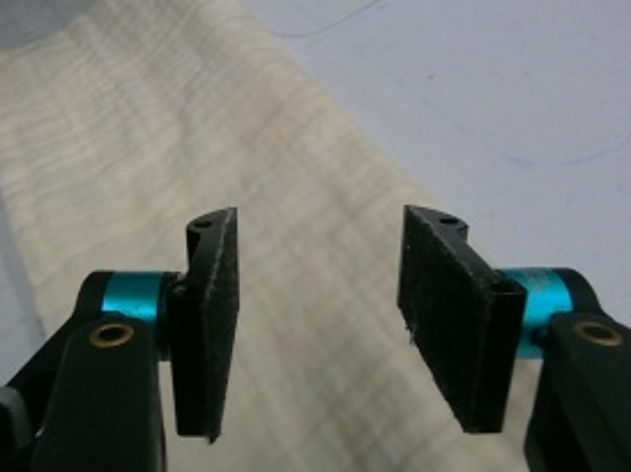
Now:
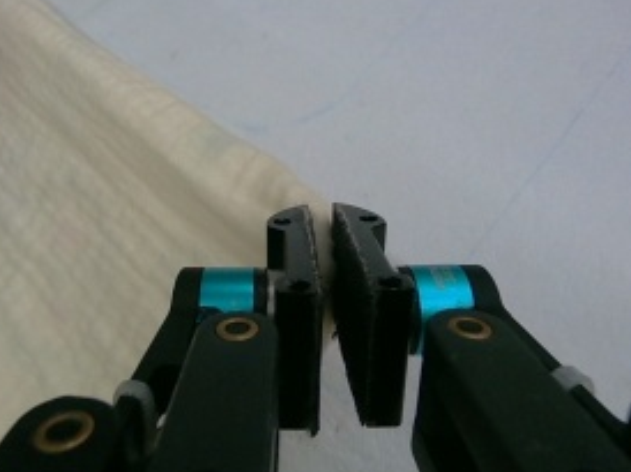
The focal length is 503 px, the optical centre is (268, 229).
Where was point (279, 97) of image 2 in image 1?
[546, 136]
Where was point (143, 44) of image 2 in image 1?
[399, 62]
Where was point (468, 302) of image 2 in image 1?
on the gripper
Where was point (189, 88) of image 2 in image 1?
[450, 111]
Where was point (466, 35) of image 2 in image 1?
out of view
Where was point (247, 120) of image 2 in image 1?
[513, 152]
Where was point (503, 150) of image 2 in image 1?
out of view
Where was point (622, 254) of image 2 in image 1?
out of view
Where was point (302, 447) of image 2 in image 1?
out of view
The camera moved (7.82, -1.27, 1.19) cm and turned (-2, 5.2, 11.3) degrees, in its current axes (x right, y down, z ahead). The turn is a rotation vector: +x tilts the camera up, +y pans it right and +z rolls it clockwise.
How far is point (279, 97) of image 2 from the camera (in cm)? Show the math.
In image 1: (546, 136)
Lens distortion: small
Corrected for the turn = (546, 136) rotated by (2, -5.2, -11.3) degrees = (467, 75)
Disparity in x = 467 − 279 = 188 px
Pixels from centre = 467 − 268 = 199 px
Depth = (focal length × move right − pixels from centre × move ahead) ÷ disparity = (503 × 7.82 − 199 × 1.19) ÷ 188 = (3933.46 − 236.81) ÷ 188 = 3696.65 ÷ 188 = 19.7 cm
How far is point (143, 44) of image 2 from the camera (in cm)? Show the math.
In image 1: (399, 62)
Lens distortion: small
Corrected for the turn = (399, 62) rotated by (2, -5.2, -11.3) degrees = (316, 27)
Disparity in x = 316 − 143 = 173 px
Pixels from centre = 316 − 268 = 48 px
Depth = (focal length × move right − pixels from centre × move ahead) ÷ disparity = (503 × 7.82 − 48 × 1.19) ÷ 173 = (3933.46 − 57.12) ÷ 173 = 3876.34 ÷ 173 = 22.4 cm
